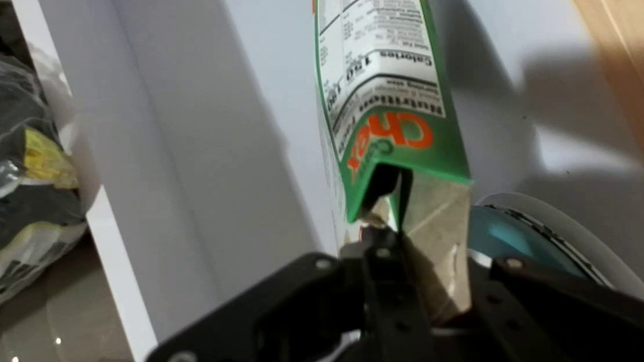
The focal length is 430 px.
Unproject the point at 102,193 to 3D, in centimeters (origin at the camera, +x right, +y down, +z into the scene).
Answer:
(-13.5, 0.8, 25.8)

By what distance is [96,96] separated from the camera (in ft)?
1.019

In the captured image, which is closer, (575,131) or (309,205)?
(575,131)

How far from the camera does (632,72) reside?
0.246 metres

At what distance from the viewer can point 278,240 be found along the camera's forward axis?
1.584 ft

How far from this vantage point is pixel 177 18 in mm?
510

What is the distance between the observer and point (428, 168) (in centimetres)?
11.0

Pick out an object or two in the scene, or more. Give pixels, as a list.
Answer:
- box (388, 82)

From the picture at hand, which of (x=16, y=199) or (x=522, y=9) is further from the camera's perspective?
(x=522, y=9)

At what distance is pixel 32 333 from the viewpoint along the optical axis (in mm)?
313

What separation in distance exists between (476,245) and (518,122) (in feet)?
0.353

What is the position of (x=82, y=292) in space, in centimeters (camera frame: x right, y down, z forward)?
(-18.6, 8.7, 32.4)

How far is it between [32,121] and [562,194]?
347 millimetres

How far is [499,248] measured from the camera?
1.110ft

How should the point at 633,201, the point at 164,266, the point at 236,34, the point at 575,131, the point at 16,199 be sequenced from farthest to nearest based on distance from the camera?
the point at 236,34 > the point at 164,266 > the point at 575,131 > the point at 633,201 > the point at 16,199

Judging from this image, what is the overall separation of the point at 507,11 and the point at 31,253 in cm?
34.4

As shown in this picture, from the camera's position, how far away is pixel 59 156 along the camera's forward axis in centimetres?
24.0

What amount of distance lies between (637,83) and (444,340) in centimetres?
23.1
